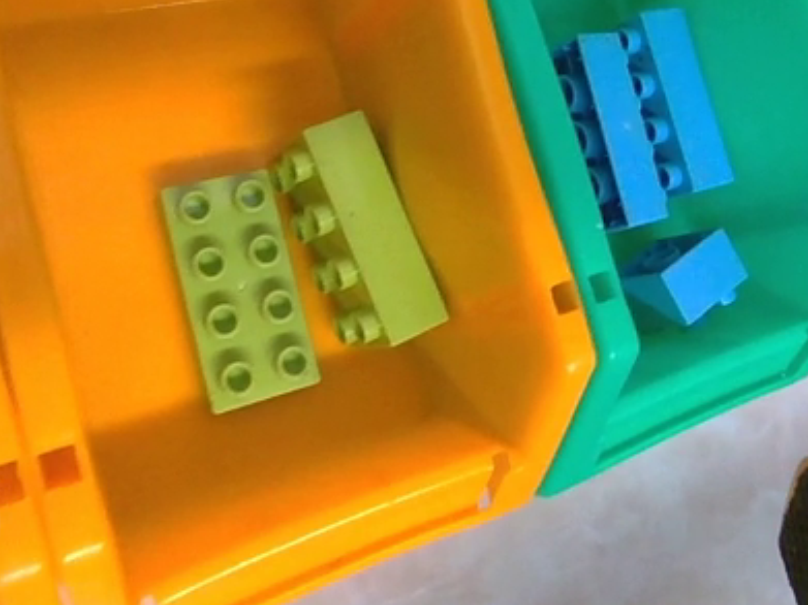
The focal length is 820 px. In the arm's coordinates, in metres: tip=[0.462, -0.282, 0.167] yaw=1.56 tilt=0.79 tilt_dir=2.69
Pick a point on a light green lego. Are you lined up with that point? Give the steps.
Light green lego: pixel (226, 226)
Going straight down, the gripper lands at: (170, 434)
Error right in the picture ≈ 0.010 m
Error up in the picture ≈ 0.057 m
Picture right, in the arm's axes = (cos(yaw), sin(yaw)) = (cos(1.56), sin(1.56)) = (0.011, 1.000)
Picture up, in the arm's axes = (-sin(yaw), cos(yaw)) = (-1.000, 0.011)
Move = error right * picture right + error up * picture up = 0.010 * (0.011, 1.000) + 0.057 * (-1.000, 0.011) = (-0.057, 0.011) m
Target = tip + move = (0.462, -0.282) + (-0.057, 0.011) = (0.405, -0.271) m
Length of the move = sqrt((-0.057)^2 + 0.011^2) = 0.058 m
Lined up (within 0.02 m)? 0.058 >= 0.02, so no
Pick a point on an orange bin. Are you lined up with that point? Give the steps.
Orange bin: pixel (156, 3)
Going straight down, the gripper lands at: (170, 434)
Error right in the picture ≈ -0.013 m
Error up in the picture ≈ 0.123 m
Picture right, in the arm's axes = (cos(yaw), sin(yaw)) = (cos(1.56), sin(1.56)) = (0.011, 1.000)
Picture up, in the arm's axes = (-sin(yaw), cos(yaw)) = (-1.000, 0.011)
Move = error right * picture right + error up * picture up = -0.013 * (0.011, 1.000) + 0.123 * (-1.000, 0.011) = (-0.123, -0.012) m
Target = tip + move = (0.462, -0.282) + (-0.123, -0.012) = (0.339, -0.294) m
Length of the move = sqrt((-0.123)^2 + (-0.012)^2) = 0.124 m
Lined up (within 0.02 m)? 0.124 >= 0.02, so no
